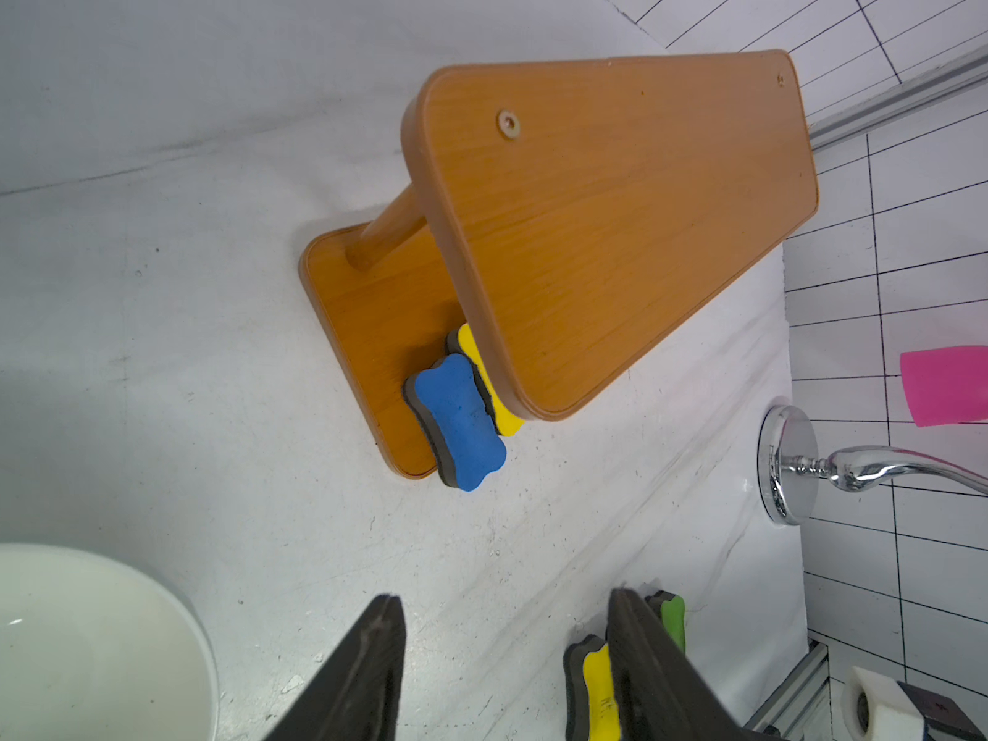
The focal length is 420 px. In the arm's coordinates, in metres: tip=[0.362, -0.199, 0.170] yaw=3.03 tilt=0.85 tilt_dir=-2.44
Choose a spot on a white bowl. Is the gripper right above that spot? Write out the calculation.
White bowl: pixel (36, 641)
Where the gripper would land: (311, 503)
Offset right in the picture ≈ -0.095 m
Offset up in the picture ≈ -0.036 m
Picture right, in the arm's axes = (cos(yaw), sin(yaw)) = (cos(3.03), sin(3.03)) = (-0.994, 0.111)
Picture up, in the arm's axes = (-sin(yaw), cos(yaw)) = (-0.111, -0.994)
Move = offset right × picture right + offset up × picture up = -0.095 × (-0.994, 0.111) + (-0.036) × (-0.111, -0.994) = (0.098, 0.025) m
Goal = tip + move = (0.362, -0.199) + (0.098, 0.025) = (0.460, -0.174) m
Distance to move = √(0.098² + 0.025²) = 0.101 m
Lined up (within 0.02 m)? 0.101 ≥ 0.02, so no
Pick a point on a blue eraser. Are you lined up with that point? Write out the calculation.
Blue eraser: pixel (443, 397)
Where the gripper would land: (311, 503)
Offset right in the picture ≈ 0.059 m
Offset up in the picture ≈ 0.052 m
Picture right, in the arm's axes = (cos(yaw), sin(yaw)) = (cos(3.03), sin(3.03)) = (-0.994, 0.111)
Picture up, in the arm's axes = (-sin(yaw), cos(yaw)) = (-0.111, -0.994)
Move = offset right × picture right + offset up × picture up = 0.059 × (-0.994, 0.111) + 0.052 × (-0.111, -0.994) = (-0.064, -0.045) m
Goal = tip + move = (0.362, -0.199) + (-0.064, -0.045) = (0.298, -0.244) m
Distance to move = √((-0.064)² + (-0.045)²) = 0.078 m
Lined up (within 0.02 m)? 0.078 ≥ 0.02, so no
